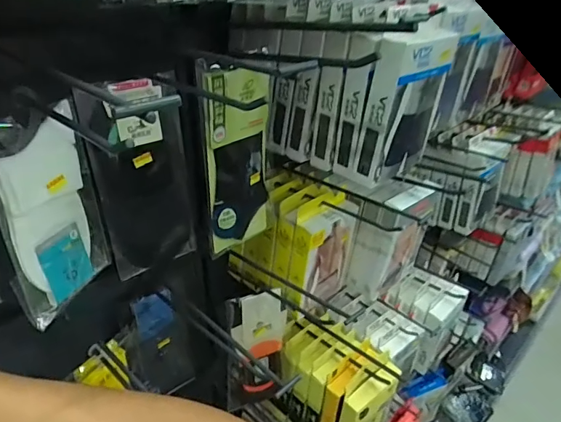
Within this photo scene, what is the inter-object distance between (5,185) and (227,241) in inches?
11.00

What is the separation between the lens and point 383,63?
18.96 inches

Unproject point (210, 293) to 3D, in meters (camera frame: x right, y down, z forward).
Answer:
(-0.135, 0.159, 0.858)

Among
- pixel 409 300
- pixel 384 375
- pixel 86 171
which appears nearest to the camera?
pixel 86 171

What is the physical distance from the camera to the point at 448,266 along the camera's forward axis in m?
1.209

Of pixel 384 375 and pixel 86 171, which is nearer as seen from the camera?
pixel 86 171

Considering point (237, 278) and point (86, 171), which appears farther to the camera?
point (237, 278)

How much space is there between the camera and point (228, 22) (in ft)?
2.052

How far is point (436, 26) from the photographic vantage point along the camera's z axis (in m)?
0.536

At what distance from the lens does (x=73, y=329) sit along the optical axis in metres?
0.640

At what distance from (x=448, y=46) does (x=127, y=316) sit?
0.578 metres

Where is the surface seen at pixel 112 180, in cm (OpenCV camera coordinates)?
(-19.7, -3.6, 52.5)

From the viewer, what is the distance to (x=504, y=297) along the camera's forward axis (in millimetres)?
1470

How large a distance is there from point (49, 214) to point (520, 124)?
89.9 cm

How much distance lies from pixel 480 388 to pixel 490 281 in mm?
673

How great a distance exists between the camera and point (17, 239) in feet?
1.331

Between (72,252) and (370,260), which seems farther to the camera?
(370,260)

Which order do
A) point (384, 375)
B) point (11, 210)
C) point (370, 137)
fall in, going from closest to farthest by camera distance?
point (11, 210) < point (370, 137) < point (384, 375)

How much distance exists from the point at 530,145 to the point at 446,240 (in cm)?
36.9

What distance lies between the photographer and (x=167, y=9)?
0.541 meters

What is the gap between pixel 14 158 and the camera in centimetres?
38.5

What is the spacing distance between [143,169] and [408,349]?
685mm

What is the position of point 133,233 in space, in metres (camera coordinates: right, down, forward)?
(-0.188, 0.028, 0.570)
